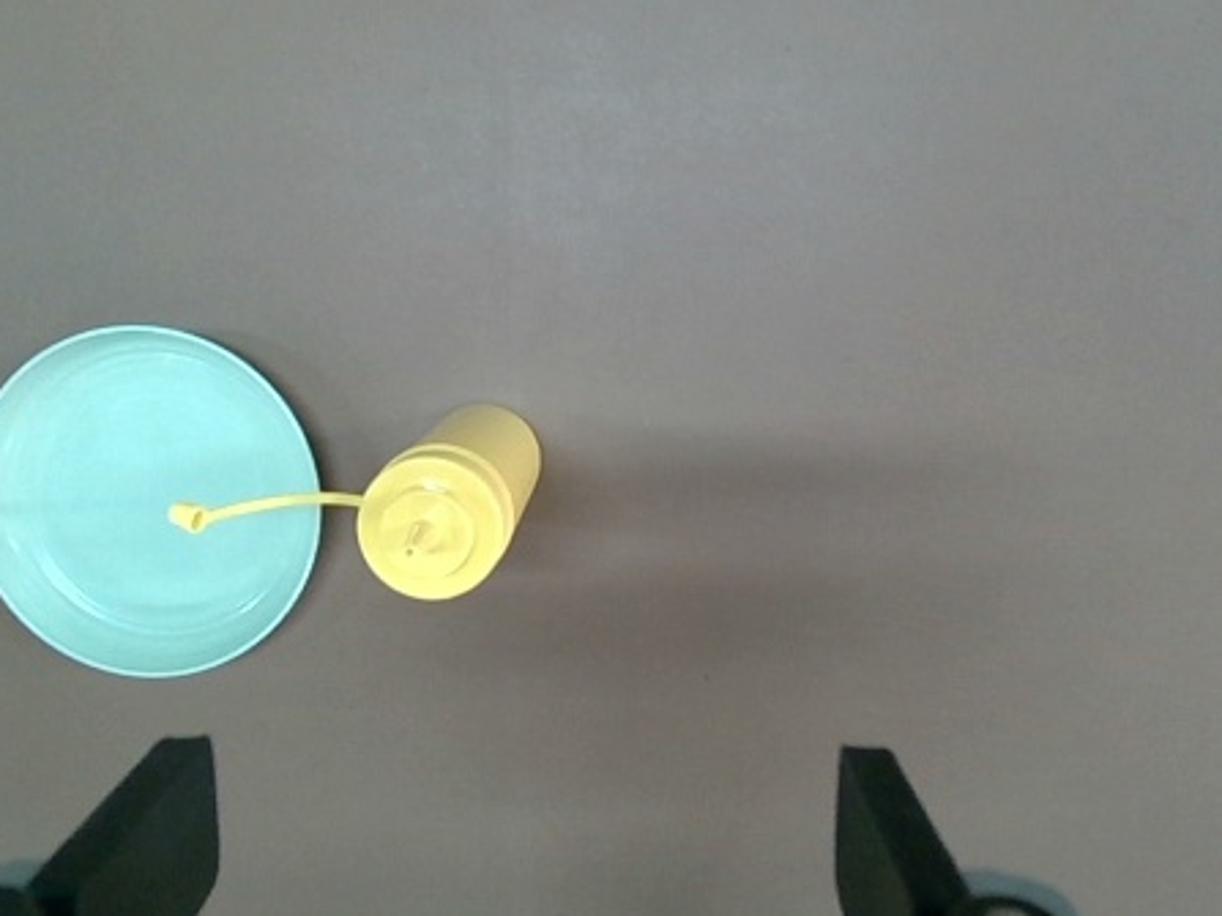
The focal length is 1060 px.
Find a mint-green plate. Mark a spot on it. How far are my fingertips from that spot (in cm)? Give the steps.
Where the fingertips would meet: at (535, 772), depth: about 16.4 cm
Mint-green plate: at (127, 422), depth: about 59.3 cm
Ahead = object depth - fingertip depth = 59.3 - 16.4 = 42.9 cm
Right of the fingertips: about -25.8 cm
Down from the fingertips: about -4.0 cm
Straight-line distance = sqrt(ahead^2 + right^2 + down^2) = sqrt(42.9^2 + (-25.8)^2 + (-4.0)^2) = 50.2 cm
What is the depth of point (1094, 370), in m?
0.59
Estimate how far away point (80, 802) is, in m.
0.63
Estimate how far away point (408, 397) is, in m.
0.60
